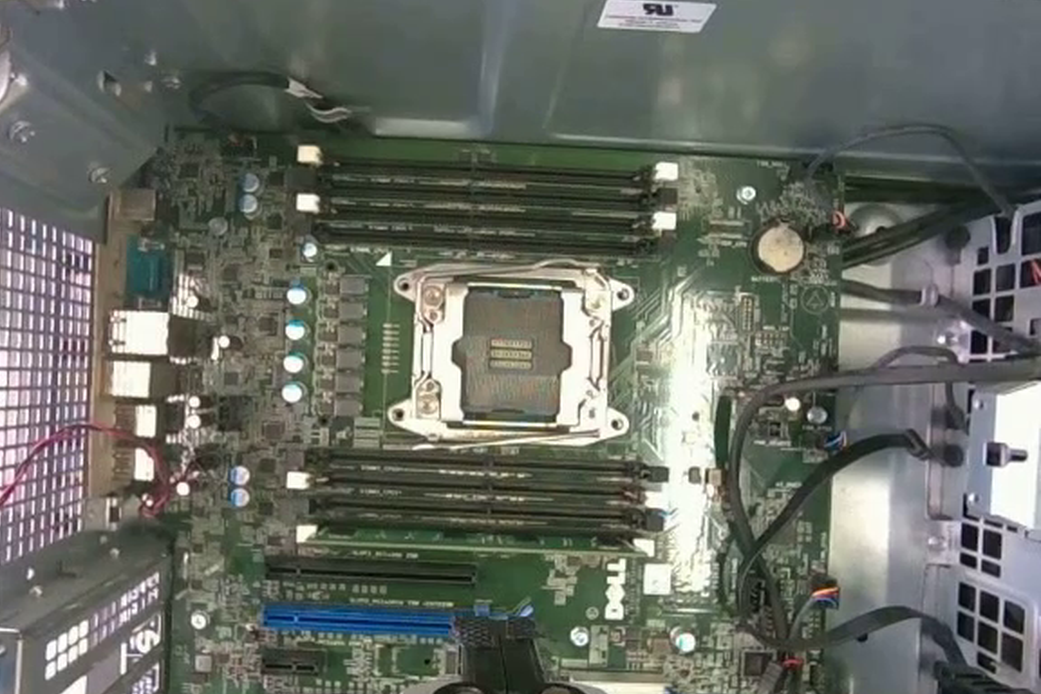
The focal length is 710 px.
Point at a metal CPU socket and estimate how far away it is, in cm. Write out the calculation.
Location: (512, 342)
Endpoints: (415, 351), (608, 359)
Apparent size = √((608 - 415)² + (359 - 351)²) = 193 px
Physical size ≈ 8.4 cm
Distance = focal length × physical size / apparent size = 710 × 8.4 / 193 = 30.9 cm
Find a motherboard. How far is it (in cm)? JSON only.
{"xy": [445, 375], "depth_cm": 30.9}
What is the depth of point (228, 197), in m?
0.313
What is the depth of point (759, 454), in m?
0.313
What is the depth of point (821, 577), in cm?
31.3
